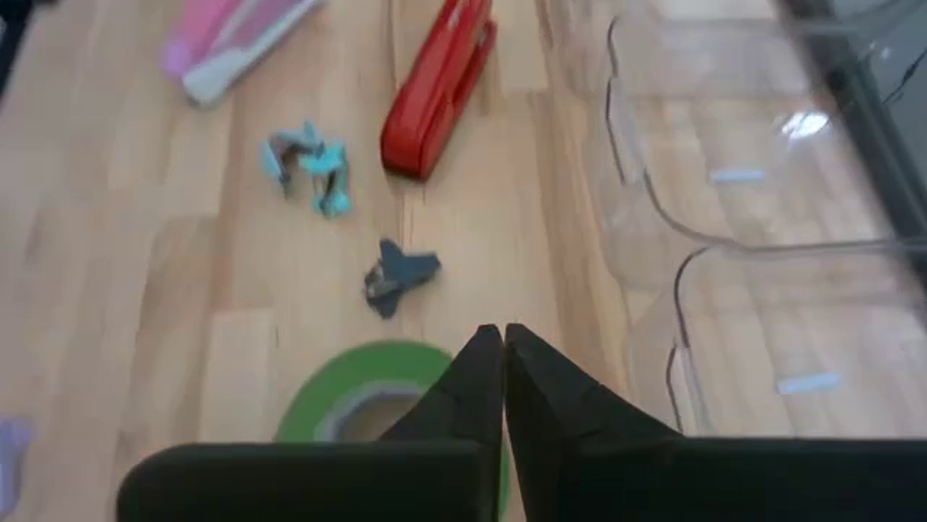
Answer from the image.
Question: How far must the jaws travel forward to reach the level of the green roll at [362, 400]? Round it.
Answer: 13 centimeters in the pointing direction.

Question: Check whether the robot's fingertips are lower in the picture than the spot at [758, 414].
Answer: No.

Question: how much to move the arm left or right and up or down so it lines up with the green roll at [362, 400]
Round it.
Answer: 7 centimeters to the left and 11 centimeters down to line up with the green roll at [362, 400].

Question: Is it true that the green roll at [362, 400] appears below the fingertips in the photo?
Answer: Yes.

